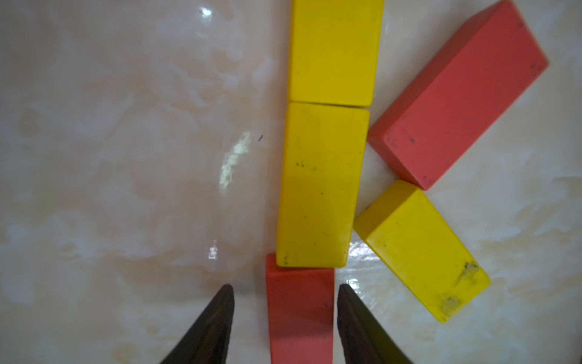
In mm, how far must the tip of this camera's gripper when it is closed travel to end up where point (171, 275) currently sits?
55

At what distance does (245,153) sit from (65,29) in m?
0.076

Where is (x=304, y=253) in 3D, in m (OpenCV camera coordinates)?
(0.007, 0.029, 0.083)

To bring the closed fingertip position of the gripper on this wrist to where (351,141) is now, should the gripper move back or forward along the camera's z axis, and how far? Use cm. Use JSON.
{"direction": "back", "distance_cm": 2.0}

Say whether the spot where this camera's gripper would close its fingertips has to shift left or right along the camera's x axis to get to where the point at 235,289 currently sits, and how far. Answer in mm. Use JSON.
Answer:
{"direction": "left", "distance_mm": 26}

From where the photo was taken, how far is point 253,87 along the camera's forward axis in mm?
82

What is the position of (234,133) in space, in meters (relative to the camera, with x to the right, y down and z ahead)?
(-0.022, -0.018, 0.085)

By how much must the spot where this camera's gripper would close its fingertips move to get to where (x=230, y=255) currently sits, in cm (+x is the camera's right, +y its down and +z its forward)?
(-2.7, -1.6, 0.1)

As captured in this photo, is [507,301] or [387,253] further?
[507,301]

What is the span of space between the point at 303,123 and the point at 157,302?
0.105 metres

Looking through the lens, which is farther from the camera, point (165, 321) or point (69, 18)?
point (165, 321)

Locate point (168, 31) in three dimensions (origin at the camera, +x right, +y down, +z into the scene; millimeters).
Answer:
(-44, -52, 76)

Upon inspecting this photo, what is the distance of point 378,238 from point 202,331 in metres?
0.072

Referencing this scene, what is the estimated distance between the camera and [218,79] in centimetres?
8.1

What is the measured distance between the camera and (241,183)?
9.0cm

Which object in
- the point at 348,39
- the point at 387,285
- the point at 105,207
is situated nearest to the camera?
the point at 348,39

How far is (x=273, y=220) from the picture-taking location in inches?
3.71

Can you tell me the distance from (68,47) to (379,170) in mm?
132

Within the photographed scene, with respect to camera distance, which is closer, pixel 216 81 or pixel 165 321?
pixel 216 81

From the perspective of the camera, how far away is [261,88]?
8.2cm

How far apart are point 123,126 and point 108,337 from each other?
9.8cm

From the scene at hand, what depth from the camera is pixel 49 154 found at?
82 millimetres

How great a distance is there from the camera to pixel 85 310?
3.82 inches

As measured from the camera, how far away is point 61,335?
0.324 feet

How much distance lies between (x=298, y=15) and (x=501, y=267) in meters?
0.154

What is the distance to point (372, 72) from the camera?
7.0 cm

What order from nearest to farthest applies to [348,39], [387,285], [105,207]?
[348,39] < [105,207] < [387,285]
